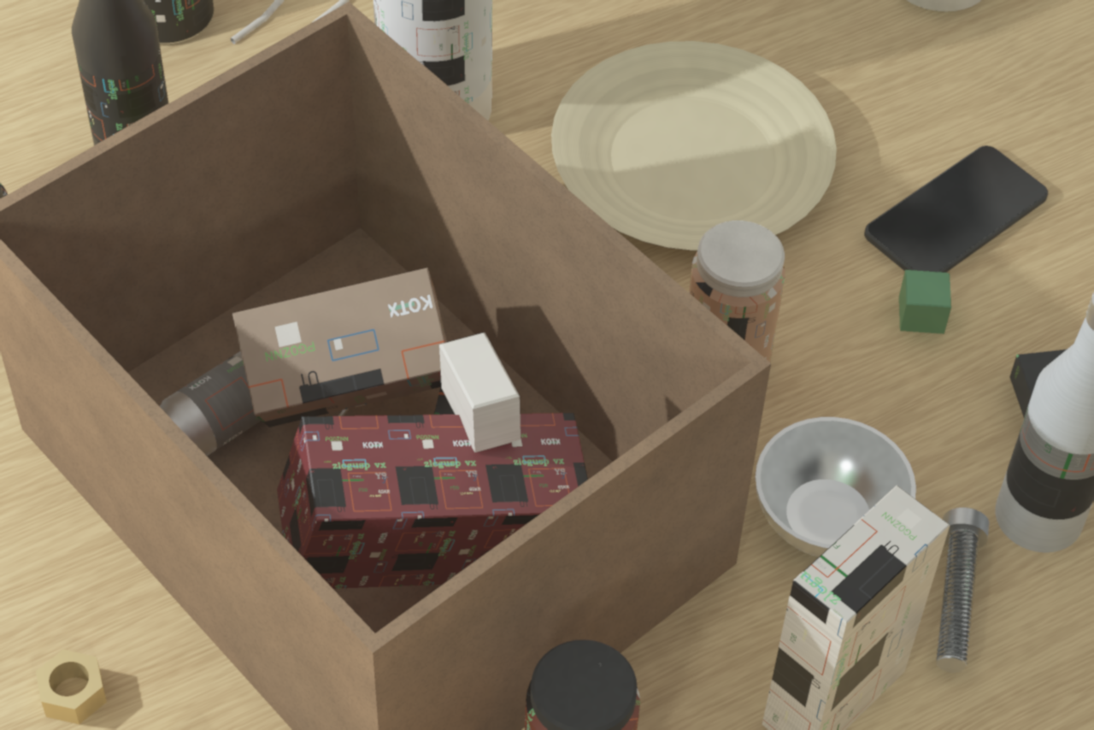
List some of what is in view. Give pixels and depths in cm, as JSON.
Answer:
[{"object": "cube", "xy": [925, 302], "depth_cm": 157.8}, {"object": "box", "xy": [855, 617], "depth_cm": 125.8}]

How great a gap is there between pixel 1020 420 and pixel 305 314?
1.671 ft

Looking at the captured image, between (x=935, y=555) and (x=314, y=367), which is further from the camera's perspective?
(x=314, y=367)

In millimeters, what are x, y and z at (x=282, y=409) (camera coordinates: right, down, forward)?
(-171, 28, 1429)

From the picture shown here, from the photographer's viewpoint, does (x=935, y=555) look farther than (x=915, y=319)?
No

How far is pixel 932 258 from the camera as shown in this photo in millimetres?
1635

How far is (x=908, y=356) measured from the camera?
62.57 inches

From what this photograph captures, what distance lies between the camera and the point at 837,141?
1.716 meters

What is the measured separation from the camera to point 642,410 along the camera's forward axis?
144.7cm

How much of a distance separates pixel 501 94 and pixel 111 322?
0.392m

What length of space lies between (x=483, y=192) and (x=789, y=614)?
35.7cm

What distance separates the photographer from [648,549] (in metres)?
1.355

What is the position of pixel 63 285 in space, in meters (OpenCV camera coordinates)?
(-0.316, -0.052, 1.449)

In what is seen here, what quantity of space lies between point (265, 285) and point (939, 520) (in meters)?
0.555

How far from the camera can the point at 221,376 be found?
4.919ft

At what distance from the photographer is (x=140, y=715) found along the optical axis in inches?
55.06

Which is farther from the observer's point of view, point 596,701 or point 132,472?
point 132,472

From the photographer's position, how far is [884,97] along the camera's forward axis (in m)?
1.746
